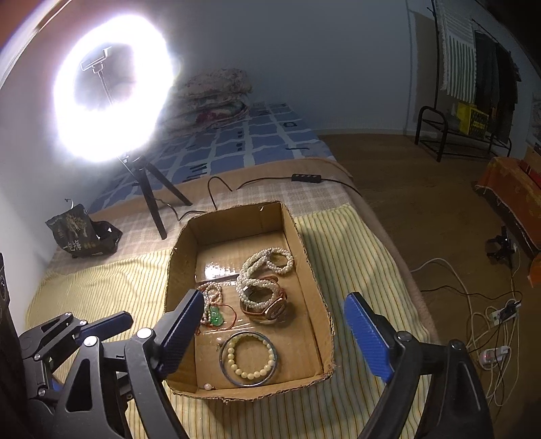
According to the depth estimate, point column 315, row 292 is 22.1 centimetres from the camera.
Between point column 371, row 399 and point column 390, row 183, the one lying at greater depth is point column 390, row 183.
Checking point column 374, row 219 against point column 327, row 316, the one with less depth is point column 327, row 316.
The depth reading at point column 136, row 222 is 45.9 centimetres.
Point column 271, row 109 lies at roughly 116.1 centimetres from the camera.
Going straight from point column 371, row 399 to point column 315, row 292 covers 15.3 centimetres.
